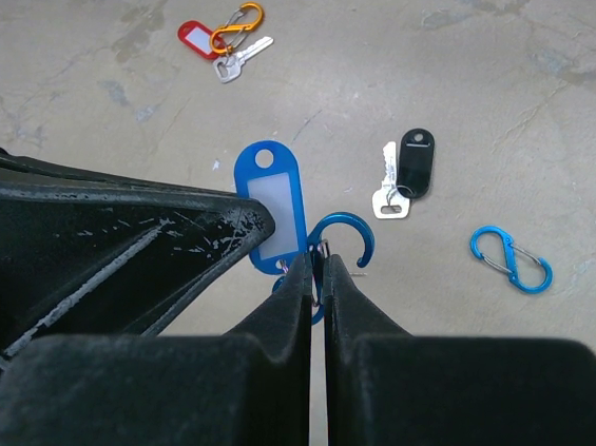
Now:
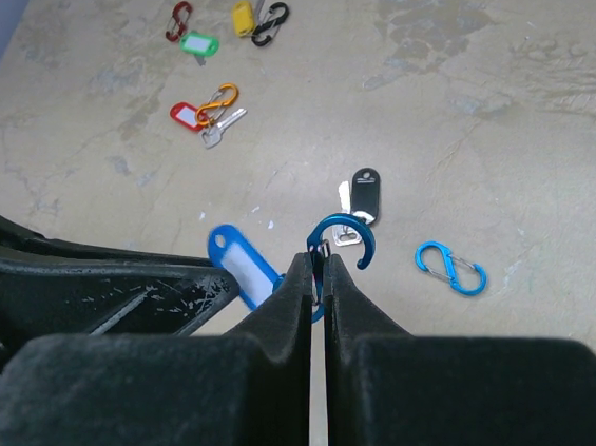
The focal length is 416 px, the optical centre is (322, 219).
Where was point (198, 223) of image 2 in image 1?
[211, 173]
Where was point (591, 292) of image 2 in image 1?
out of view
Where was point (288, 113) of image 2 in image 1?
[326, 48]
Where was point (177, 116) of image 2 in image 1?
[187, 38]
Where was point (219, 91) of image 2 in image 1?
[241, 11]
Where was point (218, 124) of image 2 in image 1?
[238, 54]
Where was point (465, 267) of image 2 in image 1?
[528, 259]
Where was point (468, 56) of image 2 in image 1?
out of view
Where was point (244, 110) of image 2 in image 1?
[270, 39]
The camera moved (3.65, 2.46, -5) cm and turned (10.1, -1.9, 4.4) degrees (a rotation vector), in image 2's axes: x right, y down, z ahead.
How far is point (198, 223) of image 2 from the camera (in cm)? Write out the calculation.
In image 1: (211, 173)
Lens distortion: small
Corrected for the turn = (211, 173) rotated by (-10.1, 1.9, -4.4) degrees = (226, 255)
Parallax in y = 255 - 223 = 32 px
Pixels from centre = 255 - 219 = 36 px
Depth = (focal length * move down - pixels from centre * move ahead) / parallax = (416 * 2.46 - 36 * (-5)) / 32 = (1023.36 - (-180)) / 32 = 1203.36 / 32 = 37.6 cm
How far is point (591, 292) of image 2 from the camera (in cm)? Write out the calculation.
In image 1: out of view, so can't triangulate
Depth ≈ 26.1 cm
